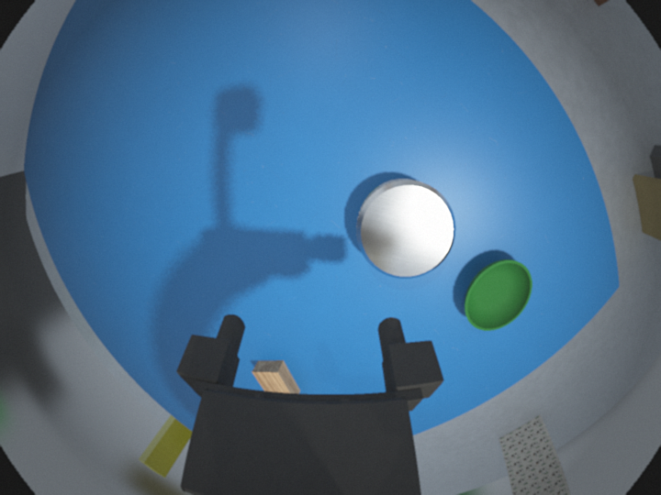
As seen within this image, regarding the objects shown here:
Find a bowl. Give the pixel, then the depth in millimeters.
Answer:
(498,294), 218 millimeters

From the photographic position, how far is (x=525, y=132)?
0.16 meters

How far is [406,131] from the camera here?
19.0cm

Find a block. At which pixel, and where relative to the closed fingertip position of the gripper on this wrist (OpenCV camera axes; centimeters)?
[274, 377], offset (-6.4, 13.3, 15.9)

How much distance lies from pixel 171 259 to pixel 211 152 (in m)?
0.16

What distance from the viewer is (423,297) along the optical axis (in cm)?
23.9

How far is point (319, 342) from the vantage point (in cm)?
28.1

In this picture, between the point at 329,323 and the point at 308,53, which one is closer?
the point at 308,53

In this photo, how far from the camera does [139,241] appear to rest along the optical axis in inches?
11.35

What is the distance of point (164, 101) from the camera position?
0.21 metres

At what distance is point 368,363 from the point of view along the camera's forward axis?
280 mm

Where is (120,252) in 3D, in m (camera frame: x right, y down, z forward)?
(-0.369, 0.009, 0.307)

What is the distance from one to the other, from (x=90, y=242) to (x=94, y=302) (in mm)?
205

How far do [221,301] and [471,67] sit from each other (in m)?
0.39

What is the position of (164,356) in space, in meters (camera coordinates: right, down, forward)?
(-0.343, 0.225, 0.377)

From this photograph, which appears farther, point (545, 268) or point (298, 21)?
point (545, 268)

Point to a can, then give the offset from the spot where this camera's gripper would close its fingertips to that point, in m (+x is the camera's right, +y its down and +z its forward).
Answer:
(405,228), offset (0.071, -0.058, 0.058)

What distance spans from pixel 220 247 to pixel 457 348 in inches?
12.43

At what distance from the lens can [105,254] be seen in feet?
1.06
